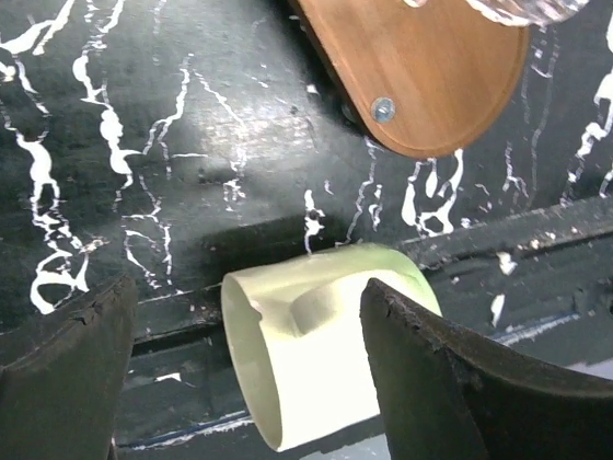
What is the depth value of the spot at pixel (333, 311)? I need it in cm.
18.5
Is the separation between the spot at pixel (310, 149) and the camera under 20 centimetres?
no
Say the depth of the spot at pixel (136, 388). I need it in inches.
10.0
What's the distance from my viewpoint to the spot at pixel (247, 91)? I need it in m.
0.219
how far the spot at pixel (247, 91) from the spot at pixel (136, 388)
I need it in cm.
17.1
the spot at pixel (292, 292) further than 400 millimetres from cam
no
